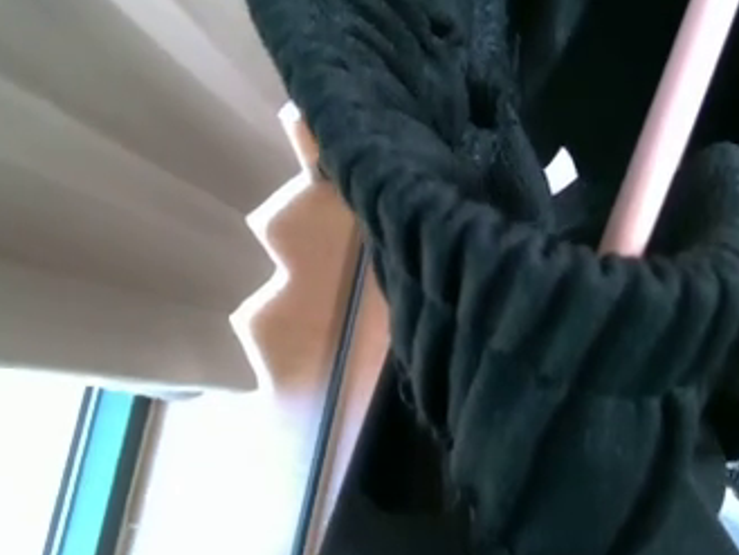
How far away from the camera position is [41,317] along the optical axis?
0.81 meters

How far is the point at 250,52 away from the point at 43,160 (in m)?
0.48

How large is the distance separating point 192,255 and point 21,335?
0.32m

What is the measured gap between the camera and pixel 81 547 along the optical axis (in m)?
1.24

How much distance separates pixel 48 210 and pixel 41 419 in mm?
537

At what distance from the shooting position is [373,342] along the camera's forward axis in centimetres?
122.5

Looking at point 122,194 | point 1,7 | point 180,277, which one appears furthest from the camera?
point 180,277

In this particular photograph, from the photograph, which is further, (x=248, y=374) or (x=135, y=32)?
(x=248, y=374)

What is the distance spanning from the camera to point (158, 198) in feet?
3.27

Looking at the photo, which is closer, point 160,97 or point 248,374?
point 160,97

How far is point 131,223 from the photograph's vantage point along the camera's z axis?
3.001 ft

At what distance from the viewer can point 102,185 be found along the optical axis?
863mm

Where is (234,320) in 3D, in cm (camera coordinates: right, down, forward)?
(-23.3, 7.7, 131.9)

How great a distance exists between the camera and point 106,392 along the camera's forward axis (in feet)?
4.20

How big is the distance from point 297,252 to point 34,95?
22.02 inches

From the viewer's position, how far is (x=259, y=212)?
1334mm

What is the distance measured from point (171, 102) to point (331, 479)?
622 mm

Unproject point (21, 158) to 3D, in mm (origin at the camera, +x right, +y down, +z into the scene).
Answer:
(-329, -112, 739)

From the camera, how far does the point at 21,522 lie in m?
1.20

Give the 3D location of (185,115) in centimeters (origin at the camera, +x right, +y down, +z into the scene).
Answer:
(-24.0, -21.3, 101.3)

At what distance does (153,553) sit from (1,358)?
66.7 centimetres

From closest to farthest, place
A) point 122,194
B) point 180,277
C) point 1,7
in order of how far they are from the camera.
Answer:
point 1,7 < point 122,194 < point 180,277
